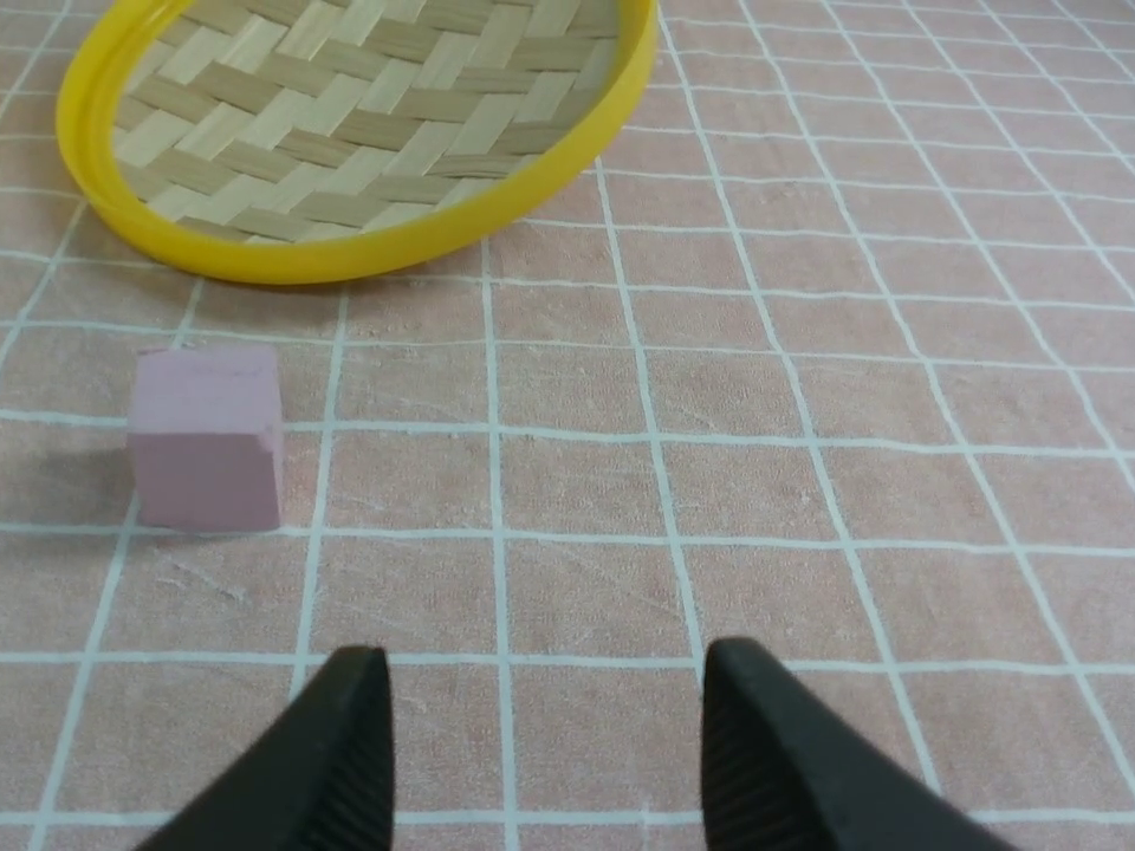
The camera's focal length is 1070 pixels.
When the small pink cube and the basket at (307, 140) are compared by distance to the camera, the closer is the small pink cube.
